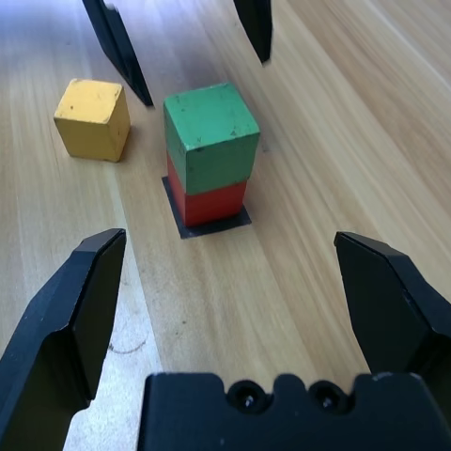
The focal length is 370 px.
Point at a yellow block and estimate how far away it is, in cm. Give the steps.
Pixel: (90, 116)
Edge pixels: (87, 158), (97, 80)
Span in the image = √((97 - 87)² + (158 - 80)²) = 79 px
Actual span ≈ 5.5 cm
Depth = focal length × actual span / span in the image = 370 × 5.5 / 79 = 25.8 cm
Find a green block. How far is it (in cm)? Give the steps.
Pixel: (211, 131)
Edge pixels: (199, 89), (225, 185)
Span in the image = √((225 - 199)² + (185 - 89)²) = 99 px
Actual span ≈ 5.4 cm
Depth = focal length × actual span / span in the image = 370 × 5.4 / 99 = 20.2 cm
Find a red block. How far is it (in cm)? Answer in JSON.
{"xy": [218, 204], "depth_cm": 23.3}
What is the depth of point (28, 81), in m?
0.317
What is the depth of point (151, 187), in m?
0.264
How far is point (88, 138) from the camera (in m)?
0.256
